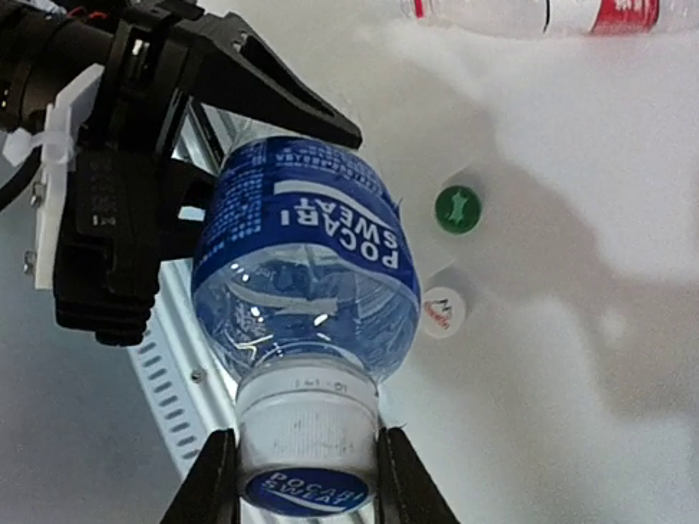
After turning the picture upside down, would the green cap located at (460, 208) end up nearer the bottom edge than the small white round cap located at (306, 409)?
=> yes
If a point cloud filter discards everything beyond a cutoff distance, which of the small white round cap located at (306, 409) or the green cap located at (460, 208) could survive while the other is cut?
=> the small white round cap
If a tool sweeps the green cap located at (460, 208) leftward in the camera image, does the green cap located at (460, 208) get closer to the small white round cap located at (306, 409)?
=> yes
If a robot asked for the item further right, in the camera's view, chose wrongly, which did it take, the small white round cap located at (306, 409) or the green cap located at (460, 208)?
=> the small white round cap
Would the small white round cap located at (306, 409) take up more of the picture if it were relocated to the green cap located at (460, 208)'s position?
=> no
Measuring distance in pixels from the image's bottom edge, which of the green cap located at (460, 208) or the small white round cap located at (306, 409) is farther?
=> the green cap
